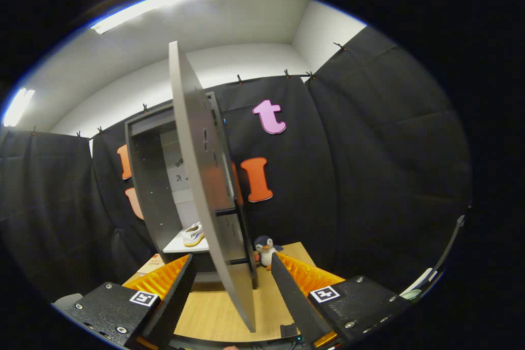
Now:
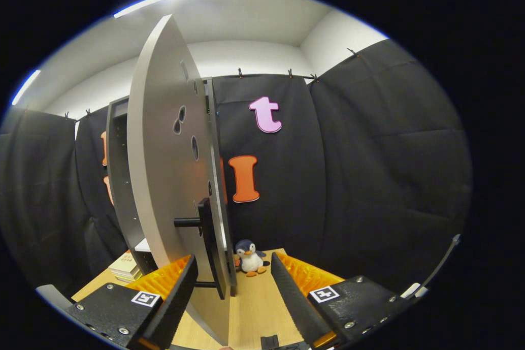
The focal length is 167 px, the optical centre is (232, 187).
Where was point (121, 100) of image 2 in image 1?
[137, 119]
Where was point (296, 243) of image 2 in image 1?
[312, 236]
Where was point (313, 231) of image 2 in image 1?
[328, 223]
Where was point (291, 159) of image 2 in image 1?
[299, 157]
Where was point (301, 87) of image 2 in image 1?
[299, 85]
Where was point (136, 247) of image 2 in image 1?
[165, 249]
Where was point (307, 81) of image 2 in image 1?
[304, 79]
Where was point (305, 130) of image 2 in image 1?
[309, 127]
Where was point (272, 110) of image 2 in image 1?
[275, 112]
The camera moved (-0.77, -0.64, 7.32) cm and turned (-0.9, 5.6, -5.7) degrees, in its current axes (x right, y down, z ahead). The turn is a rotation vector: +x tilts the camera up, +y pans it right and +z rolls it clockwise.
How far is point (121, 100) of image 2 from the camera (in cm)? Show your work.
In image 1: (137, 119)
Lens distortion: too large to triangulate
Estimated depth ≈ 44.2 cm
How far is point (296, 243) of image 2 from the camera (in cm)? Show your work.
In image 1: (312, 236)
Lens distortion: too large to triangulate
Estimated depth ≈ 103.4 cm
